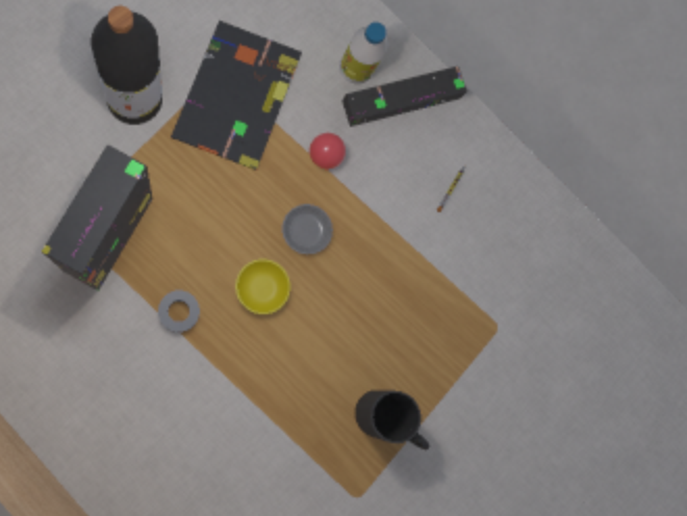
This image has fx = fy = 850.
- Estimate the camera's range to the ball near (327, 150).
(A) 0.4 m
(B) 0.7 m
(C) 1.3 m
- C
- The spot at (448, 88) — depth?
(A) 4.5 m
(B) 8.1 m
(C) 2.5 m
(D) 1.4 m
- D
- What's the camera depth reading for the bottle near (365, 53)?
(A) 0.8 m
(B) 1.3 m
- B
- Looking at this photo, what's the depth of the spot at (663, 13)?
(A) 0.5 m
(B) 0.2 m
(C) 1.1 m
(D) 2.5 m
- D
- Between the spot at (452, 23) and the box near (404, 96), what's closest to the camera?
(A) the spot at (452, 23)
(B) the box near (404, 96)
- B
